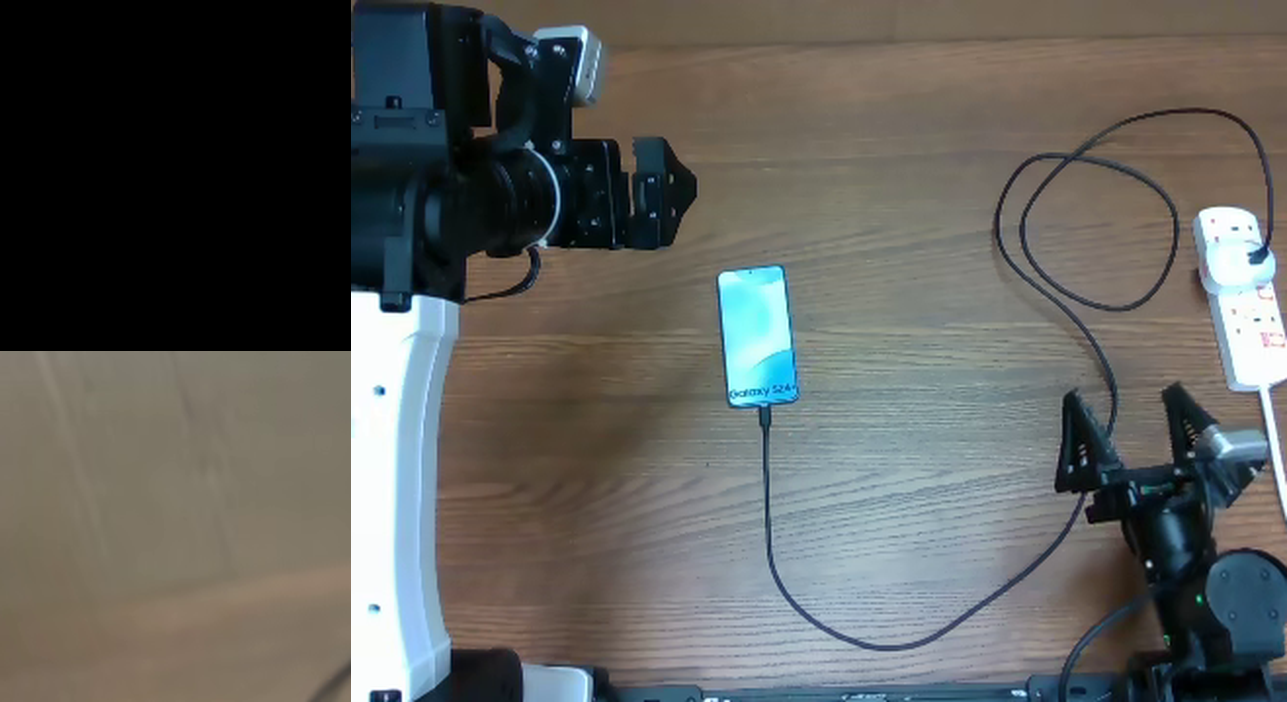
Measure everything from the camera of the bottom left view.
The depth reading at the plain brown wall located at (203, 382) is 608 mm.
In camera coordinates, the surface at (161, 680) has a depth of 526 mm.
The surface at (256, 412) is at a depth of 603 mm.
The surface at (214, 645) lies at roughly 553 mm from the camera.
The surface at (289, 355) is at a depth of 576 mm.
